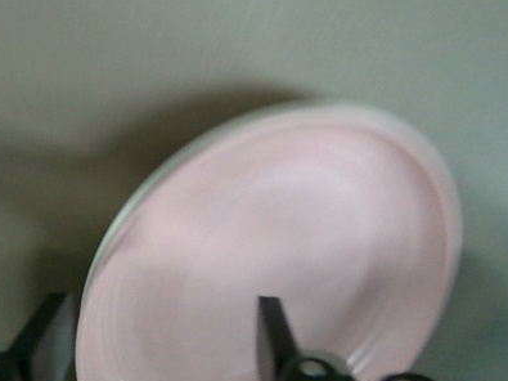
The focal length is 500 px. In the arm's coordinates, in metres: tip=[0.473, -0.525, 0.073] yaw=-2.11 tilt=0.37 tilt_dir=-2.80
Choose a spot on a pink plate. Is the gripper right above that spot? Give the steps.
Pink plate: at (323, 207)
Spot straight below the gripper: (137, 266)
Error right in the picture ~ 0.087 m
Error up in the picture ~ 0.012 m
Picture right, in the arm's axes = (cos(yaw), sin(yaw)) = (cos(-2.11), sin(-2.11)) = (-0.513, -0.858)
Picture up, in the arm's axes = (-sin(yaw), cos(yaw)) = (0.858, -0.513)
Move = error right * picture right + error up * picture up = 0.087 * (-0.513, -0.858) + 0.012 * (0.858, -0.513) = (-0.034, -0.081) m
New position = tip + move = (0.473, -0.525) + (-0.034, -0.081) = (0.439, -0.606) m
Length of the move = sqrt((-0.034)**2 + (-0.081)**2) = 0.088 m
Lined up (within 0.02 m)? 0.088 >= 0.02, so no
